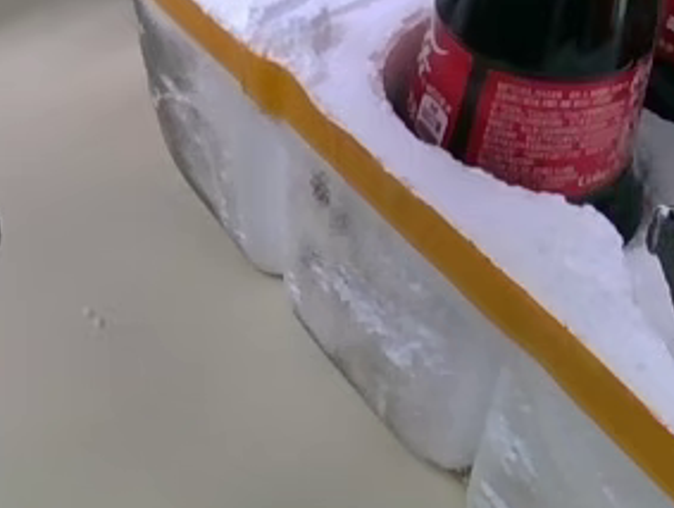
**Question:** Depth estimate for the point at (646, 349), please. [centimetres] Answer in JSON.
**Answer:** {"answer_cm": 17.2}

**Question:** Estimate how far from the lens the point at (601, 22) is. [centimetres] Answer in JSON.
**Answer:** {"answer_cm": 19.7}

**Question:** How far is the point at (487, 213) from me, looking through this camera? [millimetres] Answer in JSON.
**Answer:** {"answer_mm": 190}

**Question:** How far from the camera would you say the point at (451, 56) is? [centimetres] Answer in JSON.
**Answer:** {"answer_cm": 20.9}

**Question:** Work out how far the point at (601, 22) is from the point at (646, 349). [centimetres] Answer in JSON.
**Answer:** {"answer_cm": 6.8}

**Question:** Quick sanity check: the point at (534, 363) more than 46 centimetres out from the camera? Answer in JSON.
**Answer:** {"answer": false}

